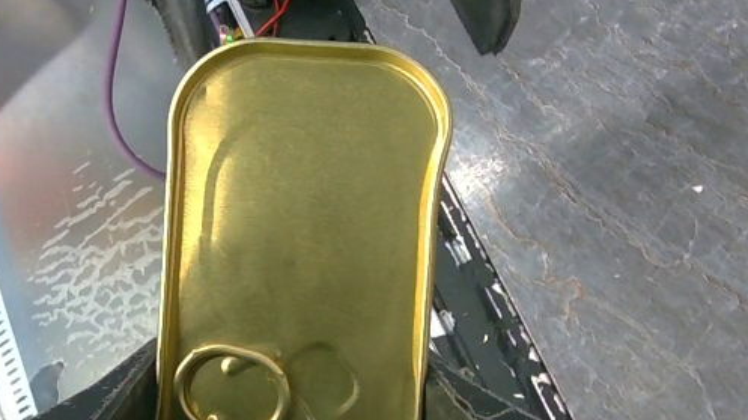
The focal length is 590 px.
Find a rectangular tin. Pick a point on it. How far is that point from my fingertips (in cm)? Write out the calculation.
Where the fingertips would meet: pixel (284, 356), depth ≈ 14.9 cm
Rectangular tin: pixel (310, 145), depth ≈ 11.5 cm
Forward = object depth − fingertip depth = 11.5 − 14.9 = -3.4 cm
Right of the fingertips ≈ 0.6 cm
Down from the fingertips ≈ -4.5 cm
Straight-line distance = √(forward² + right² + down²) = √((-3.4)² + 0.6² + (-4.5)²) = 5.7 cm
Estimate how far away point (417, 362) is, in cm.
11.4
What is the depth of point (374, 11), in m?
0.442
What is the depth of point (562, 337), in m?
0.378
